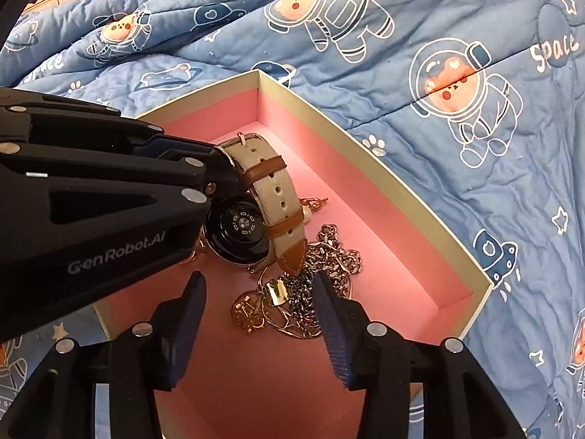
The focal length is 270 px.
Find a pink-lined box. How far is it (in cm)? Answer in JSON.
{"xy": [259, 415], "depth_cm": 10.6}
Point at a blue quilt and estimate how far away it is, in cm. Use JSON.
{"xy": [464, 57], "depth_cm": 13.8}
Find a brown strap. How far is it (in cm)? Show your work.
Pixel: (276, 163)
Edges: (242, 180), (282, 159)
Size in the image = √((282 − 242)² + (180 − 159)²) = 45 px
Actual size ≈ 1.7 cm
Depth = focal length × actual size / size in the image = 270 × 1.7 / 45 = 10.2 cm
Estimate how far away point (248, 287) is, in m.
0.14
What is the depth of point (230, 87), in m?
0.17
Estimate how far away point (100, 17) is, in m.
0.23
